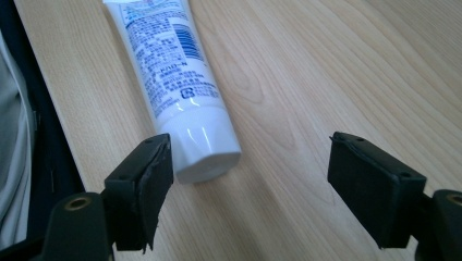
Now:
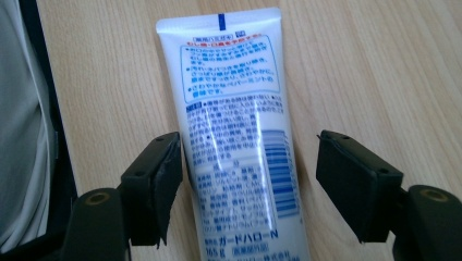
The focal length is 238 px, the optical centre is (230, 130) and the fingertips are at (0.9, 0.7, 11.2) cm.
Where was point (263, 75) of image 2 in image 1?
[172, 4]
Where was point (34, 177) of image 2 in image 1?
[16, 151]
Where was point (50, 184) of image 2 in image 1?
[31, 157]
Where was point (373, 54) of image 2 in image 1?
out of view
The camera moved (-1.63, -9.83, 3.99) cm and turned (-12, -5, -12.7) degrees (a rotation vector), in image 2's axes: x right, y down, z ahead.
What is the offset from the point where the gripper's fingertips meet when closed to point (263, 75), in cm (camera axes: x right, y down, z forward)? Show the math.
Match in image 1: (172, 4)
Lens distortion: small
With the camera's turn undone = (172, 4) rotated by (12, 5, 12.7) degrees = (225, -76)
Disparity in y = -76 - 75 = -151 px
Pixels from centre = -76 - 130 = -206 px
Depth = (focal length * move down - pixels from centre * move ahead) / disparity = (238 * (-9.83) - (-206) * 3.99) / (-151) = (-2339.54 - (-821.94)) / (-151) = -1517.6 / (-151) = 10.1 cm
Right of the camera = (x - centre x) * depth / focal length = (263 - 230) * 10.1 / 238 = 1.4 cm
Down from the camera = (y - centre y) * depth / focal length = (75 - 130) * 10.1 / 238 = -2.3 cm
Offset = (right, down, depth) - fingertips = (1.4, -2.3, 10.1) - (0.9, 0.7, 11.2) = (0.5, -3.0, -1.1) cm
Between the fingers? no
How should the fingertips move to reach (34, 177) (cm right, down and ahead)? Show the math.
Match in image 1: (16, 151)
Lens distortion: small
With the camera's turn undone = (16, 151) rotated by (12, 5, 12.7) degrees = (52, 58)
Disparity in y = 58 - 177 = -119 px
Pixels from centre = 58 - 130 = -72 px
Depth = (focal length * move down - pixels from centre * move ahead) / disparity = (238 * (-9.83) - (-72) * 3.99) / (-119) = (-2339.54 - (-287.28)) / (-119) = -2052.26 / (-119) = 17.2 cm
Right of the camera ~ -14.4 cm
Down from the camera ~ 3.5 cm
Offset = (right, down, depth) - fingertips = (-14.4, 3.5, 17.2) - (0.9, 0.7, 11.2) = (-15.3, 2.8, 6.0) cm
Between the fingers? no
